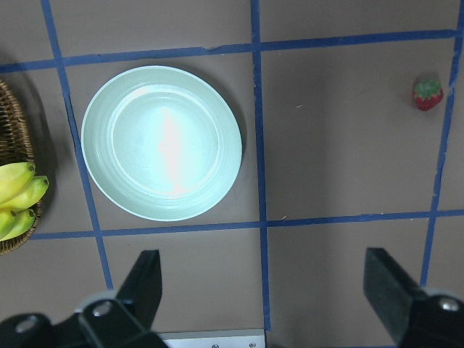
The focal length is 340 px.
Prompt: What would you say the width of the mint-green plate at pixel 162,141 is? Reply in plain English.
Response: It's about 19.6cm across.

